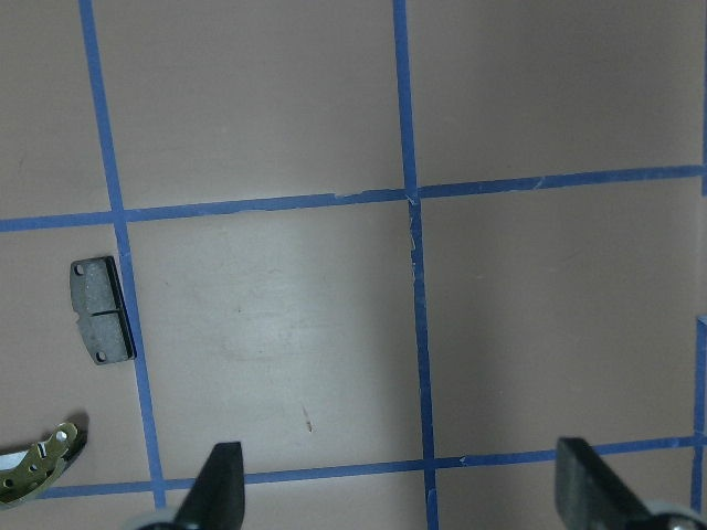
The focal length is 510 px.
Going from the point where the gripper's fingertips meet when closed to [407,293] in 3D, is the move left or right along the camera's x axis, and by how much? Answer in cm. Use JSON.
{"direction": "right", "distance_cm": 3.0}

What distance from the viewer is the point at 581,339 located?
441 mm

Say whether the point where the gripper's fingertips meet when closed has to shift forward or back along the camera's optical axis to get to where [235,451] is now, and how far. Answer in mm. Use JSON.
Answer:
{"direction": "back", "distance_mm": 21}

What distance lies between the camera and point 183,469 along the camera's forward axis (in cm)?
45.6

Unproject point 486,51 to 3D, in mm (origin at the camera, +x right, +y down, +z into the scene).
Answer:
(103, -170, 404)

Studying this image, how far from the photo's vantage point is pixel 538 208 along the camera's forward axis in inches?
16.66

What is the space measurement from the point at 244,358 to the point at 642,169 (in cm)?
36.7

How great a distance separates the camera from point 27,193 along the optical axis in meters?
0.417

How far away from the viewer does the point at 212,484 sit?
0.121m

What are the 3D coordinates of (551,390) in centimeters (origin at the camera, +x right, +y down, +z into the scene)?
(17.1, 10.8, 44.8)

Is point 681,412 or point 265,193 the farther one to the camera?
point 681,412

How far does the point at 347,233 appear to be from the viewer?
42.5cm

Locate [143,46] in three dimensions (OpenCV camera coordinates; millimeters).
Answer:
(-167, -172, 400)

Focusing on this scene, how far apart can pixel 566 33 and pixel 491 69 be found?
6.4 centimetres

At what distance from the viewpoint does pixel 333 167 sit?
416mm

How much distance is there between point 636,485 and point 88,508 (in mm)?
496

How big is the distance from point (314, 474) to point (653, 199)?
37.4 centimetres

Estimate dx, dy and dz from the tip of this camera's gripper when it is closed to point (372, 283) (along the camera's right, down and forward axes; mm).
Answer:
(1, -44, 271)

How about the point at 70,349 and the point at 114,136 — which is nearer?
the point at 114,136

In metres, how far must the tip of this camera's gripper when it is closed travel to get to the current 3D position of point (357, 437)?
0.308

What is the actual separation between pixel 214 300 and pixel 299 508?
204 mm

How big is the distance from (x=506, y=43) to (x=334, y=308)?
0.254m

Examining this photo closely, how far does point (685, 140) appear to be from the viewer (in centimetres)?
41.6

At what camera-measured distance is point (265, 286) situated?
431mm
